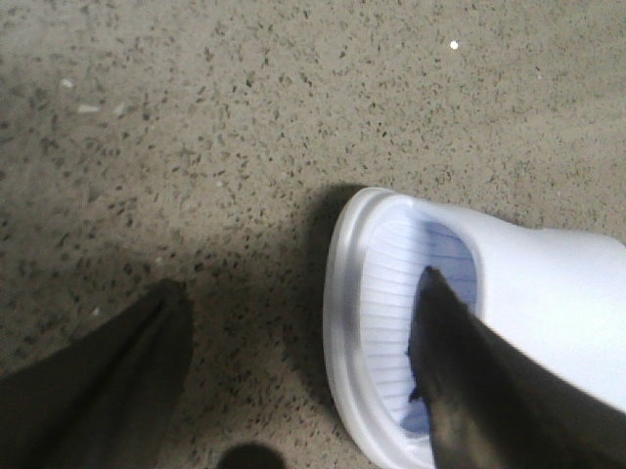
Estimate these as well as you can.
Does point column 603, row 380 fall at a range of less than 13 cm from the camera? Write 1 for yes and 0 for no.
0
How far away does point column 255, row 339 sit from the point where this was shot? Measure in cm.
15.5 cm
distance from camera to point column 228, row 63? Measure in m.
0.161 m
